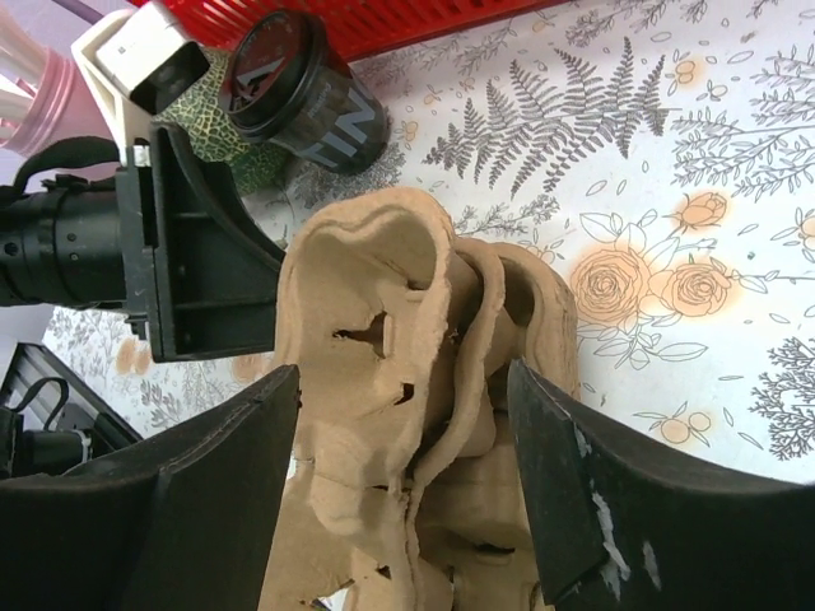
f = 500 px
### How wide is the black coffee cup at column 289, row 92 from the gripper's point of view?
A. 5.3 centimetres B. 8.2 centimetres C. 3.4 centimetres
B. 8.2 centimetres

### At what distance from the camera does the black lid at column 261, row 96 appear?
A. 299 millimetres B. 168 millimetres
A. 299 millimetres

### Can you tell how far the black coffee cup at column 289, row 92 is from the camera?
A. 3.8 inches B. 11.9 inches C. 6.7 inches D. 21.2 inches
B. 11.9 inches

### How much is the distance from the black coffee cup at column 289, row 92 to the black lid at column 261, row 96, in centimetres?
1.7 centimetres

